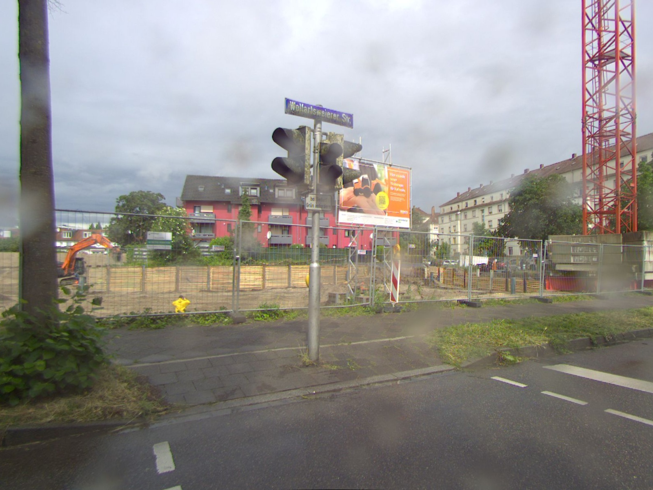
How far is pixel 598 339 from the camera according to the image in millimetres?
7429

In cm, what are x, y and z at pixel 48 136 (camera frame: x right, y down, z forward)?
(-277, -104, 410)

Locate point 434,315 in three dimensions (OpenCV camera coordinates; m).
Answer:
(2.43, 1.52, 9.00)

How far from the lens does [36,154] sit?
13.3 ft

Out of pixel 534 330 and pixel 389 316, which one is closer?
pixel 534 330

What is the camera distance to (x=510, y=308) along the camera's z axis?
1022 centimetres

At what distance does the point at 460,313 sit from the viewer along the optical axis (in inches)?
361

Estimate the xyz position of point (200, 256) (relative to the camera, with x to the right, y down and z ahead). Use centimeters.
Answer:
(-1404, 119, 4513)

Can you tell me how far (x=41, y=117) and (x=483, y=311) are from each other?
9023mm

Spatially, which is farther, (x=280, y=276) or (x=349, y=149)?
(x=280, y=276)

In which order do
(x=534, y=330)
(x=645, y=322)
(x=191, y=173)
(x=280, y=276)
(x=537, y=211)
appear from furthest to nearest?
(x=191, y=173)
(x=280, y=276)
(x=537, y=211)
(x=645, y=322)
(x=534, y=330)

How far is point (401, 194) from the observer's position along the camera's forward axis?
13.8 meters

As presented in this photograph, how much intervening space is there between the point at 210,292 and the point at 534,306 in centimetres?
2989

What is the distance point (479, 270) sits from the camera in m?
48.3

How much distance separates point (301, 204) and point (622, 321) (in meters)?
7.85

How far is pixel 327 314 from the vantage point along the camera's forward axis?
29.2 feet

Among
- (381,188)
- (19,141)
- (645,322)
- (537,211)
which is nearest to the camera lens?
(19,141)

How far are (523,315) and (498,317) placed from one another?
2.64 feet

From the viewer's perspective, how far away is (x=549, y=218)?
40.2m

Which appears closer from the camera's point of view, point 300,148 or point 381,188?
point 300,148

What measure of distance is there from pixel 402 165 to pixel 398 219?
1.76 metres

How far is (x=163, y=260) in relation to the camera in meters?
41.6

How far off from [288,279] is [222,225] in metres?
18.6
